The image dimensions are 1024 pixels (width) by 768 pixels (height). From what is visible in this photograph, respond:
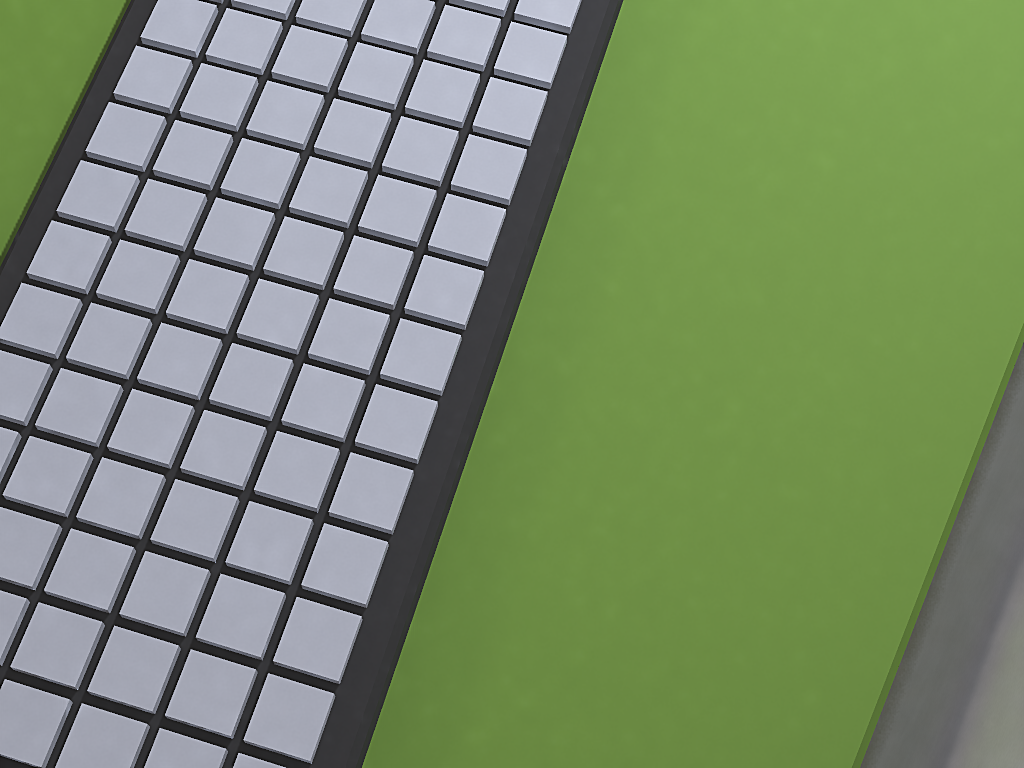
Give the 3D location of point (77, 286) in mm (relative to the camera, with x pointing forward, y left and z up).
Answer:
(418, 110, 25)

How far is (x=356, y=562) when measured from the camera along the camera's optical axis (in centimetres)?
38.9

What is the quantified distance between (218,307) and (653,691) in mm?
144

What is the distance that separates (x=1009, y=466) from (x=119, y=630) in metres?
0.286

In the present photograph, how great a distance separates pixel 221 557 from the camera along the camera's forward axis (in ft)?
1.286

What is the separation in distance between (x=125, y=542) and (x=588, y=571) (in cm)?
11.2

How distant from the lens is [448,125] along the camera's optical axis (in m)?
0.442

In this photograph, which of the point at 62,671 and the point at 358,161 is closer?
the point at 62,671

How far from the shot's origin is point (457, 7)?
18.01 inches

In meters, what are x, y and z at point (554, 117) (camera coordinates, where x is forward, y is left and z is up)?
(0.443, -0.011, 0.072)

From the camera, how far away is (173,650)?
1.246 ft

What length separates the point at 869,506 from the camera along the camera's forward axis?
0.413m

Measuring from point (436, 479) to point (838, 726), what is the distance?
0.112 m

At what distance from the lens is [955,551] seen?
56.3 cm

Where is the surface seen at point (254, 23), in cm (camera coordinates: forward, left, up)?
(45.1, 7.1, 9.9)

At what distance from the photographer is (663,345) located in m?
0.431

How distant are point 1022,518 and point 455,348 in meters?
0.165

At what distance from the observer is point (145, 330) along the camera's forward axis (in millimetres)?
413

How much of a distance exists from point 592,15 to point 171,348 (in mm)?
149
